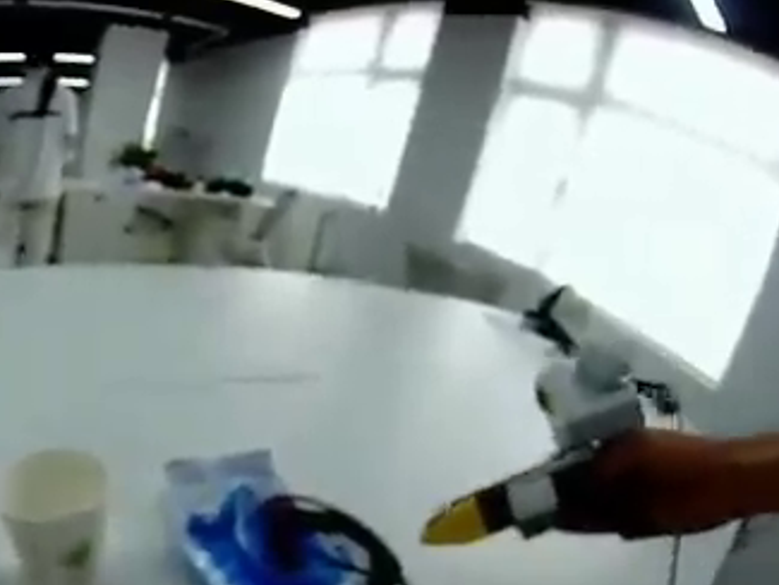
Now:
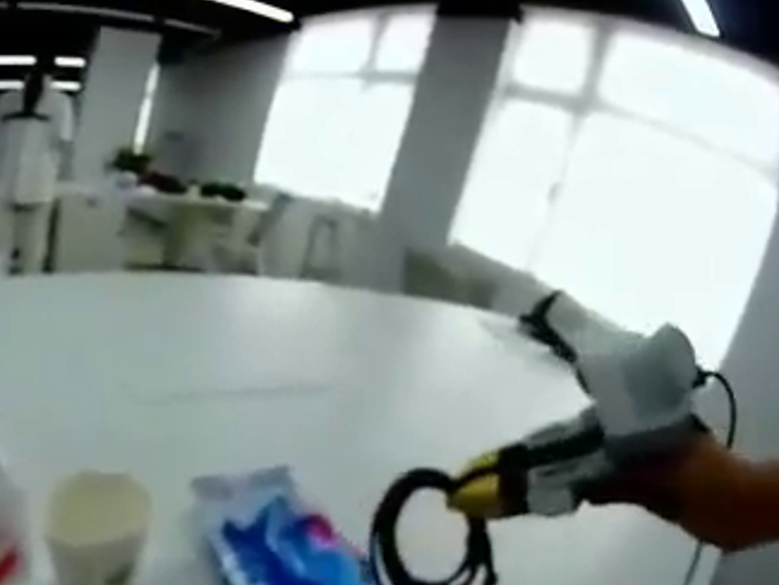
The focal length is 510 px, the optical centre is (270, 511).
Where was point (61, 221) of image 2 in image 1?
[66, 217]
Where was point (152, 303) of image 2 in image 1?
[146, 294]
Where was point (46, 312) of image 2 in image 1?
[38, 304]
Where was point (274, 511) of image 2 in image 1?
[241, 494]
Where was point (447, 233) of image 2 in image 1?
[454, 230]
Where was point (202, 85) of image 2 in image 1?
[210, 82]
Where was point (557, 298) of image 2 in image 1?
[562, 294]
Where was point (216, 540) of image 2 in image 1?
[187, 522]
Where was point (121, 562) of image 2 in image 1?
[77, 540]
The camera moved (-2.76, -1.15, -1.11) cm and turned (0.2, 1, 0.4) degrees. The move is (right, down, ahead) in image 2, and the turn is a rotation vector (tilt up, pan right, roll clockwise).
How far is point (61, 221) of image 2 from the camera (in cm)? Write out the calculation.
In image 1: (66, 217)
Lens distortion: too large to triangulate
Depth ≈ 259.6 cm
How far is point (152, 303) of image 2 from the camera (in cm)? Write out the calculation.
In image 1: (146, 294)
Lens distortion: too large to triangulate
Depth ≈ 87.0 cm
